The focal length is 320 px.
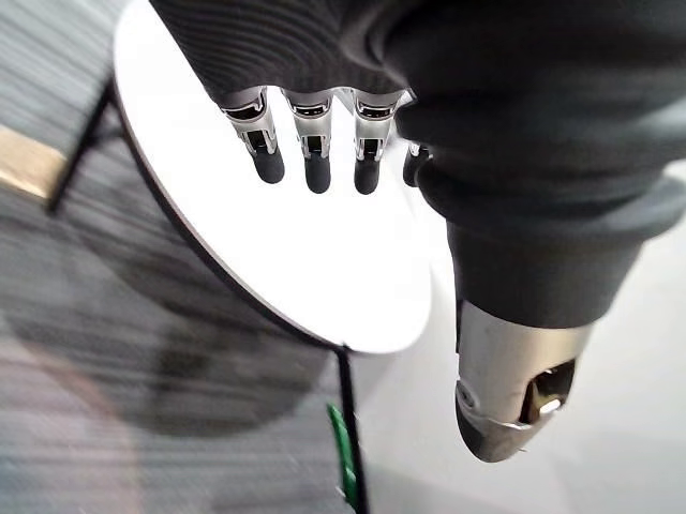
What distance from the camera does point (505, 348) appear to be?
87mm

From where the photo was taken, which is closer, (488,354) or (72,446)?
(488,354)

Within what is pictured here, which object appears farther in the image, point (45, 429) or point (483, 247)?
point (45, 429)

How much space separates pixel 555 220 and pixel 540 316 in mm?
26

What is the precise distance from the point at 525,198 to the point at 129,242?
77.4cm

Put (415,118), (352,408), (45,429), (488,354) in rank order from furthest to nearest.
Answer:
(352,408), (45,429), (488,354), (415,118)

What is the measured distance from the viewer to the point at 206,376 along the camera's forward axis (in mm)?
657

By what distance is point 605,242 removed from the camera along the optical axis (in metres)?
0.06

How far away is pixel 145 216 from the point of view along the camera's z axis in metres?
0.71

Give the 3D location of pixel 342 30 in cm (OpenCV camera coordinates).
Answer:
(-0.2, -4.9, 6.7)

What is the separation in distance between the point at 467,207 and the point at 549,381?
0.186 ft

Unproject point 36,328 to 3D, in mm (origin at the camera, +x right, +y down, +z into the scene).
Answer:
(-483, 94, 494)

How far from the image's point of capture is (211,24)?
0.07m

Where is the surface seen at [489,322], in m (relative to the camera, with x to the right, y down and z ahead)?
(0.036, 0.015, 0.086)

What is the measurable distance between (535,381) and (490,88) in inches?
3.00

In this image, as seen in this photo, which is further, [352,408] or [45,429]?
[352,408]

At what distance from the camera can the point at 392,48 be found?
0.200 feet

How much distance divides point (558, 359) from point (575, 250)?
3.6cm

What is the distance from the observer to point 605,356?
1.770ft

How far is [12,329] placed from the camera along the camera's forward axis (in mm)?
471

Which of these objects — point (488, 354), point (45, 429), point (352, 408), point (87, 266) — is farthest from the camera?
point (352, 408)

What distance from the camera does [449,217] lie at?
2.96 inches

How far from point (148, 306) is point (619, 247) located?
731mm
